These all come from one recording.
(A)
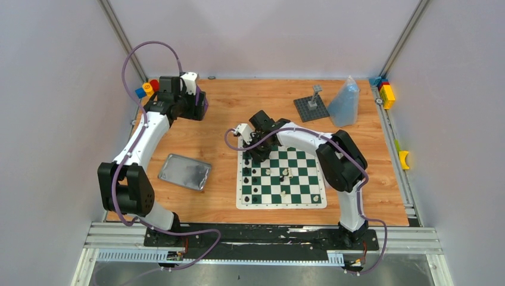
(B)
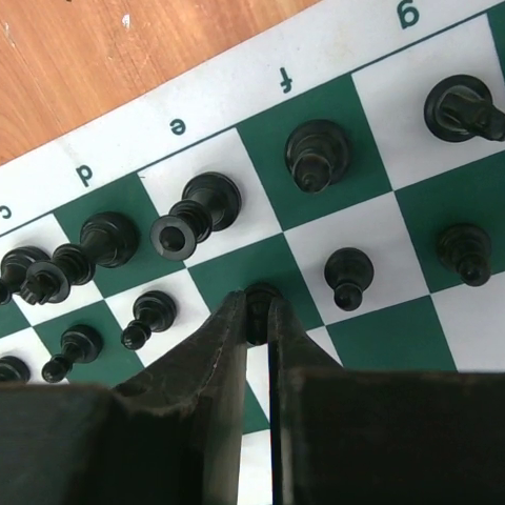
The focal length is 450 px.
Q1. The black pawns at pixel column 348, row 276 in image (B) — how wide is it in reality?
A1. 15mm

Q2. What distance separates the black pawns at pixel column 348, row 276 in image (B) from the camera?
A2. 142mm

